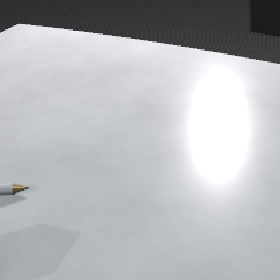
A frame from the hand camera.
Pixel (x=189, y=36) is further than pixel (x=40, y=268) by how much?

219.0 centimetres

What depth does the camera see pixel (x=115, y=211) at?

34.3 centimetres

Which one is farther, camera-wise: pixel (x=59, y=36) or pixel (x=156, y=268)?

pixel (x=59, y=36)

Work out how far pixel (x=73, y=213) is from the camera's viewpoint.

34.4 centimetres

